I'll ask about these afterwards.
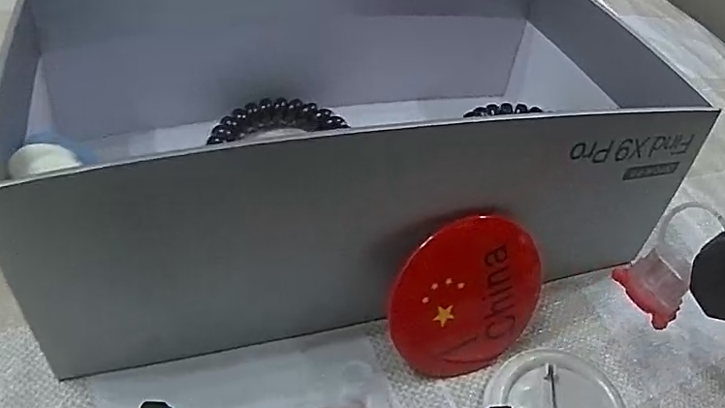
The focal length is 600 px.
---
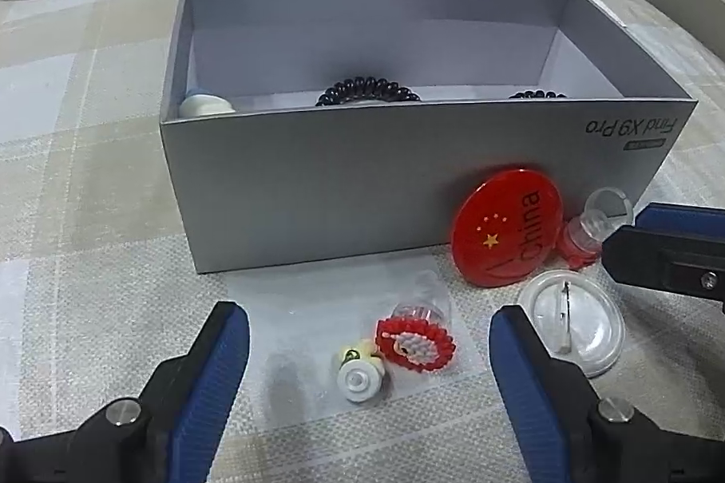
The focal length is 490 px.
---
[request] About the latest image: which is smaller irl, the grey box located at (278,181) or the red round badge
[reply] the red round badge
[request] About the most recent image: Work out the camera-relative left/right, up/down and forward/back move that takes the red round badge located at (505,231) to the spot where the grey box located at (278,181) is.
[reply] left: 2.7 inches, then up: 0.6 inches, then back: 0.9 inches
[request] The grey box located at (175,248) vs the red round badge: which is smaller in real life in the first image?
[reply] the red round badge
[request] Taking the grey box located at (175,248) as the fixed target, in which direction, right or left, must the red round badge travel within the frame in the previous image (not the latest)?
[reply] left
